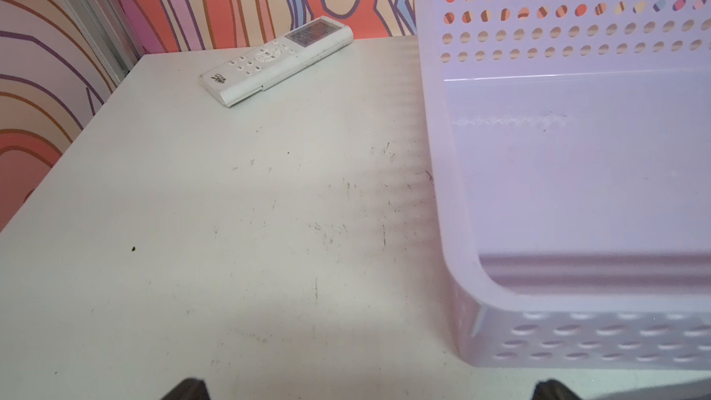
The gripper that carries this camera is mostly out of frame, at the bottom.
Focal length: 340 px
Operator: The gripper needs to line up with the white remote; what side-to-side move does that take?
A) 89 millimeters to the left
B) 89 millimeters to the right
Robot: A
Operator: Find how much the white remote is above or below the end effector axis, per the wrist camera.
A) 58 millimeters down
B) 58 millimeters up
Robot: B
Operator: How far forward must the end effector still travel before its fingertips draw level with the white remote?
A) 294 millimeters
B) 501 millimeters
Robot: A
